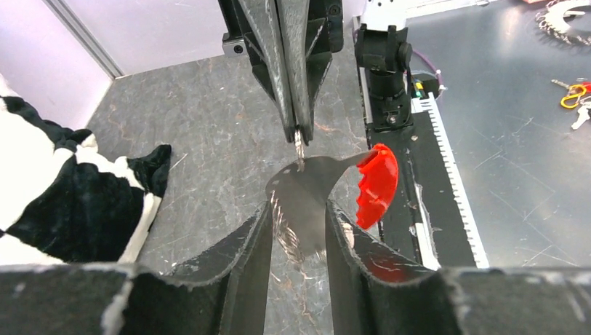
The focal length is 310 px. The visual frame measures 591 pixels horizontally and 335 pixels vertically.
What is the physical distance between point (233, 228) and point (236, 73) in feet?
1.426

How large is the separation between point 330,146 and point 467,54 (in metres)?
0.347

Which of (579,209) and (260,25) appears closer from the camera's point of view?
(260,25)

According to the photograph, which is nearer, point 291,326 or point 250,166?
point 291,326

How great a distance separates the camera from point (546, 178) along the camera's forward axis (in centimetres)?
44.0

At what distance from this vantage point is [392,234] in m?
0.452

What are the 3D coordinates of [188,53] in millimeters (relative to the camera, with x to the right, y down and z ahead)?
(-309, -329, 912)

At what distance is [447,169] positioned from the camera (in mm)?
489

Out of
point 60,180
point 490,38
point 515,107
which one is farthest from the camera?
point 490,38

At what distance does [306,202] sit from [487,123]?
1.606ft

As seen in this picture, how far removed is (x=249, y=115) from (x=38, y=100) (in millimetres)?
508

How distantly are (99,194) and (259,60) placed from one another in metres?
0.405

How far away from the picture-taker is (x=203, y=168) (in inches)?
24.62

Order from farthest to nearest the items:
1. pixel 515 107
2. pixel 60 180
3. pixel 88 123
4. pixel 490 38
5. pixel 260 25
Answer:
pixel 88 123 → pixel 490 38 → pixel 515 107 → pixel 60 180 → pixel 260 25

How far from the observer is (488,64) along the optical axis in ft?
1.964

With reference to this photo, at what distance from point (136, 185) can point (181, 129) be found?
0.682 ft

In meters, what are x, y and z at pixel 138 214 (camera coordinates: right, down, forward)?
(-0.257, 0.077, 0.517)

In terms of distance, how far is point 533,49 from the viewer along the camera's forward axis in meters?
0.592

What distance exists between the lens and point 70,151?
0.493 meters

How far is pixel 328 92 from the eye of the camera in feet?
2.187

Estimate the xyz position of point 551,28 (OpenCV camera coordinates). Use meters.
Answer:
(0.506, -0.274, 0.606)

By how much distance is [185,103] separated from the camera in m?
0.774

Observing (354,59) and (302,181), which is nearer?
(302,181)
